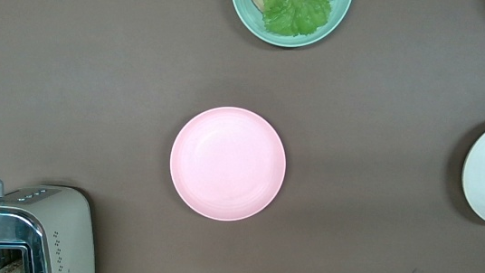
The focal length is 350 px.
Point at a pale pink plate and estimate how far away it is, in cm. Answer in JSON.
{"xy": [228, 155], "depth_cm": 62.2}
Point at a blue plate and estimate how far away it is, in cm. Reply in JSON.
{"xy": [252, 17], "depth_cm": 57.6}
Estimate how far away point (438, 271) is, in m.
0.658
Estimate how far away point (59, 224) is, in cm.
52.0
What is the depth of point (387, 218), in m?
0.642
